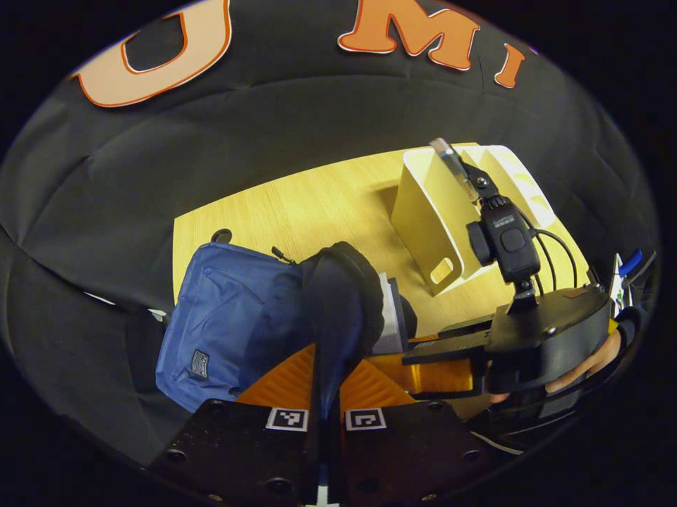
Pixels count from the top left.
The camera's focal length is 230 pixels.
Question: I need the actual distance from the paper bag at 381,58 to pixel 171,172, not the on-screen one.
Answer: I don't see the paper bag anywhere in the frame.

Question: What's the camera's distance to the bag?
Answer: Roughly 29.4 cm.

